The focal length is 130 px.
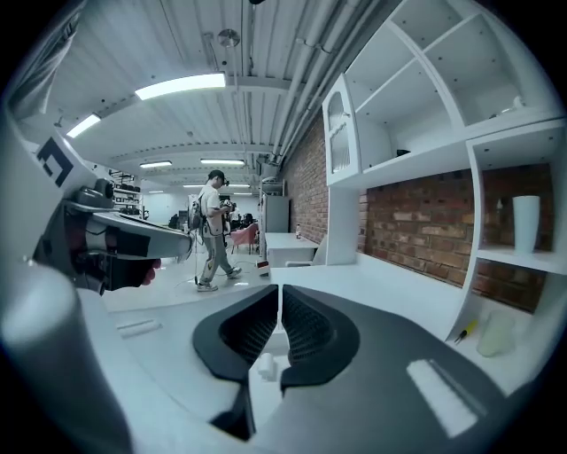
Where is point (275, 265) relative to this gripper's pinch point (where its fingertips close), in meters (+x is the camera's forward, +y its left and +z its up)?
(1.280, 0.085, -0.411)

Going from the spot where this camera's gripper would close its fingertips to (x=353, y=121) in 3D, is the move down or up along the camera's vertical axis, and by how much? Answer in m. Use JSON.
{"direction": "up", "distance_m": 0.539}

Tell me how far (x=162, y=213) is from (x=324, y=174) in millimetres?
5688

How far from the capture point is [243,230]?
3.446 m

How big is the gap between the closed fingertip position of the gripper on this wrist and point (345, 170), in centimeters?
67.8

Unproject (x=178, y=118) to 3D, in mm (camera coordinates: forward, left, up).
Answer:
(1779, 2022, 1996)

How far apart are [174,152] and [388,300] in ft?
14.971

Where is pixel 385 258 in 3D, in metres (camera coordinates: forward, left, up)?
(0.690, -0.626, -0.223)

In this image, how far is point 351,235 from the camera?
2.788ft

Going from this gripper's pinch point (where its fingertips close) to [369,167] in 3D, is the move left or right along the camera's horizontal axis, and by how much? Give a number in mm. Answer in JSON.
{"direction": "right", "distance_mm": 402}

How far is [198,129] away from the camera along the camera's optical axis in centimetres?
225.5

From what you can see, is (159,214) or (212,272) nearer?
(212,272)

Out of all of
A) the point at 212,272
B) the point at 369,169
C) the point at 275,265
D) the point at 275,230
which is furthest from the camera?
the point at 275,230

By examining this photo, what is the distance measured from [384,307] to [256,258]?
122.97 inches

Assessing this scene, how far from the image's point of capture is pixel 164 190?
13.176 feet

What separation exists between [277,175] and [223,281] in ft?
11.925

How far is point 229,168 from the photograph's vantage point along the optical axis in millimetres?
4231

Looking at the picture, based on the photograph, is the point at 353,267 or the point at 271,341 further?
the point at 353,267

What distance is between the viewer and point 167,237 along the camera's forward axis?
0.109 m

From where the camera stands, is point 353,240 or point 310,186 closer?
point 353,240

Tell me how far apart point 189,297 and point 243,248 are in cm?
263.6

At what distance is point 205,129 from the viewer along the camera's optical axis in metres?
2.301

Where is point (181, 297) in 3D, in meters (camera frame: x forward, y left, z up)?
(1.376, 1.355, -0.997)

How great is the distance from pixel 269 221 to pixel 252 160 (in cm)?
246.8

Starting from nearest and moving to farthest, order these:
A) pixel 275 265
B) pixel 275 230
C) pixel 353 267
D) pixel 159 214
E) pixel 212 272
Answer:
pixel 353 267, pixel 275 265, pixel 212 272, pixel 275 230, pixel 159 214

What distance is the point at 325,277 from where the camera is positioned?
0.666 meters

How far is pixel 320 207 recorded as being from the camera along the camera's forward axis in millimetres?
1614
